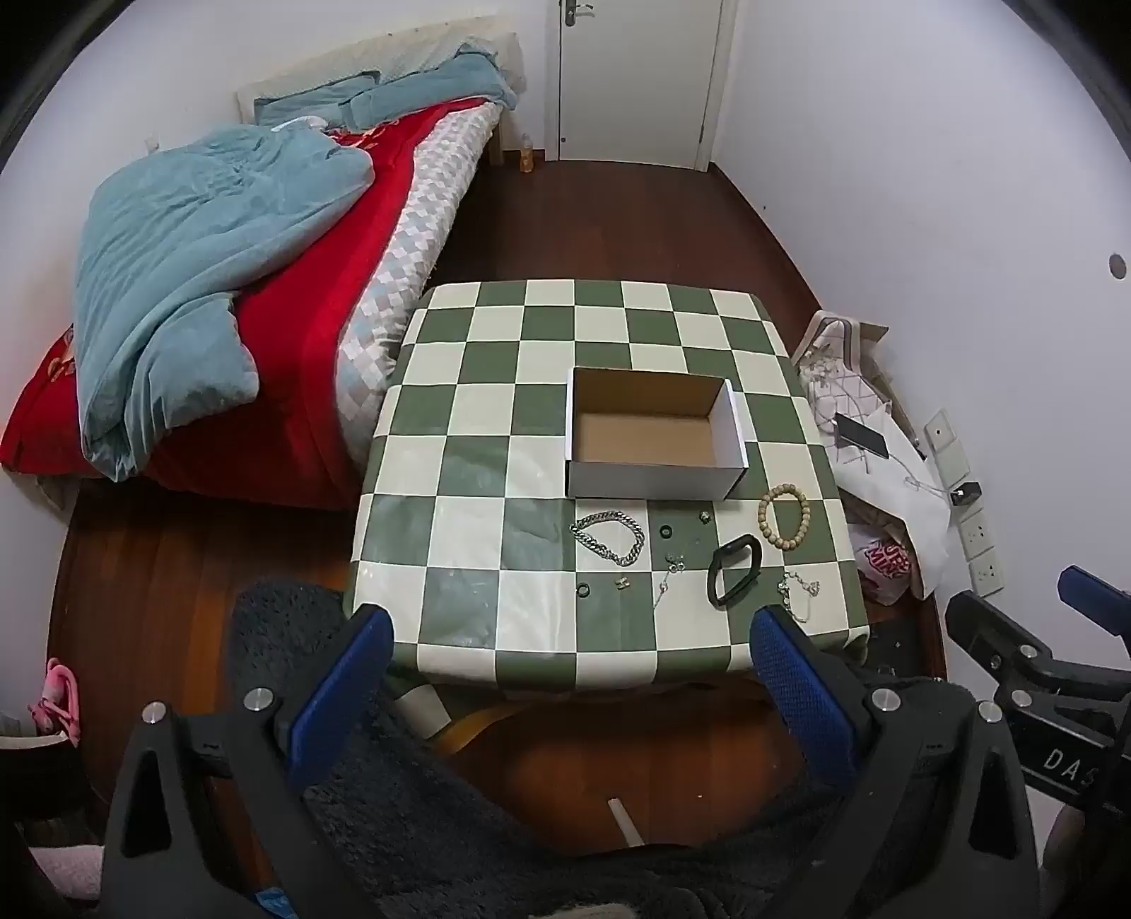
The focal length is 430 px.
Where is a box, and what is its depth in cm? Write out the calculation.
Location: (645, 435)
Edge pixels: (656, 499), (659, 371)
Span in pixels = √((659 − 656)² + (499 − 371)²) = 128 px
Real span ≈ 14.2 cm
Depth = focal length × real span / span in pixels = 430 × 14.2 / 128 = 47.7 cm
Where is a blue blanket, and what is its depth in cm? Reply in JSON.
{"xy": [265, 212], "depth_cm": 58.1}
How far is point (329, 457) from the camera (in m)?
0.597
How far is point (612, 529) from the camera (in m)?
0.444
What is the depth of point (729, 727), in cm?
71.3
